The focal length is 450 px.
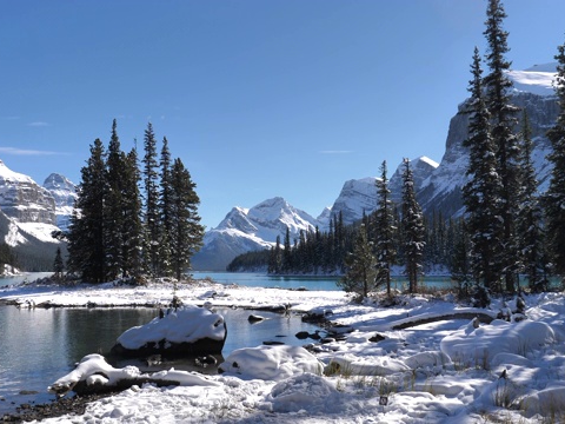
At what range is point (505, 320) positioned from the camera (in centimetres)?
1803

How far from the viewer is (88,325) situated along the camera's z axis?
986 inches

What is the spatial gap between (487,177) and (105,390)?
27.4 meters

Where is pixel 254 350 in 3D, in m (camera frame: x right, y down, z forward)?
(-0.86, 4.23, 13.64)

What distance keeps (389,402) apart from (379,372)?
3187 millimetres

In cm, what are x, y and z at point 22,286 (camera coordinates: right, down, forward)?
(-3088, 889, 5185)

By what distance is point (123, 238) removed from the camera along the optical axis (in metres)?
51.2

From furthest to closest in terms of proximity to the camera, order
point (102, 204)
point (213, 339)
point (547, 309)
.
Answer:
point (102, 204), point (547, 309), point (213, 339)

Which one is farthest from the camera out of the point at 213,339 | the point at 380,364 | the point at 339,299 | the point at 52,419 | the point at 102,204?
the point at 102,204

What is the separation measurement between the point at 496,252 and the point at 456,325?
12168 millimetres

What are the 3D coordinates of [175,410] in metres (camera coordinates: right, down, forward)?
(-2.22, 4.11, 9.17)

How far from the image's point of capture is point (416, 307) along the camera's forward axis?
2893 cm

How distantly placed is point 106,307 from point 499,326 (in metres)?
28.6

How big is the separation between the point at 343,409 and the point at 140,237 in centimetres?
4581

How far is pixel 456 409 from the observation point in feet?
28.2

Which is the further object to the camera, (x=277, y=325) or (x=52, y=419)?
(x=277, y=325)

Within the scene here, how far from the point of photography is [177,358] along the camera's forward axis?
17.1 metres

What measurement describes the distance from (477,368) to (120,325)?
19.8 metres

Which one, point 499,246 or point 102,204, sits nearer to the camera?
point 499,246

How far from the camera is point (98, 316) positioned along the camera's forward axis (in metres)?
29.4

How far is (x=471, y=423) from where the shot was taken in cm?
750

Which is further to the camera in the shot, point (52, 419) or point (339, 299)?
point (339, 299)

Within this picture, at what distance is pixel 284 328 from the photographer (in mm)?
25649
